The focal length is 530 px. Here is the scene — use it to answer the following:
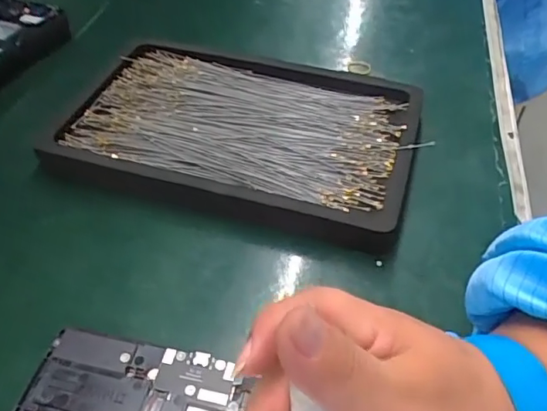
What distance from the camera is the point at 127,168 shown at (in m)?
0.344

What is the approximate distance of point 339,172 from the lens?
1.128 ft

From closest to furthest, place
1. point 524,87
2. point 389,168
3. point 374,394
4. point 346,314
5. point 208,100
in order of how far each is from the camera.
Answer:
point 374,394, point 346,314, point 389,168, point 208,100, point 524,87

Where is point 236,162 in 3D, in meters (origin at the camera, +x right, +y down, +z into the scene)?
(-0.025, -0.028, 0.346)

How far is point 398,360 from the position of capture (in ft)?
0.586

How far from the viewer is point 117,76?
0.419 m

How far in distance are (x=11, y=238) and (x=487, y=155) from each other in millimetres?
327

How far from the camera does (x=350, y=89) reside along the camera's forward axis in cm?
40.8

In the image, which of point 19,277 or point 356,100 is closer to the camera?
point 19,277

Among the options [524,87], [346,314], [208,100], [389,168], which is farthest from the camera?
[524,87]

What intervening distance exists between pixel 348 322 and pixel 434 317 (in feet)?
0.439

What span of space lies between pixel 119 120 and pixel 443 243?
238mm

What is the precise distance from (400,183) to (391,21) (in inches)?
9.21

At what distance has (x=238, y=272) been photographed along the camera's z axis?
309 millimetres

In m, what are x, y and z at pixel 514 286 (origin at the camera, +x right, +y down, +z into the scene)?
(0.100, 0.034, 0.220)

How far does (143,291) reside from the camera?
30.4 cm

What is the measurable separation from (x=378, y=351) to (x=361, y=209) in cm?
15.6

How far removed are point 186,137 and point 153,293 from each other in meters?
0.115

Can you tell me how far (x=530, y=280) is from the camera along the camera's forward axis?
8.62 inches

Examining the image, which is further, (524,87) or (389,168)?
(524,87)

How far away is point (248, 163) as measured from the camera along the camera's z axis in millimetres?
345

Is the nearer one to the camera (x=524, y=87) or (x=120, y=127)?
(x=120, y=127)

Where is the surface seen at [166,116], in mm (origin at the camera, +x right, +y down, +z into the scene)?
(-77, -64, 379)
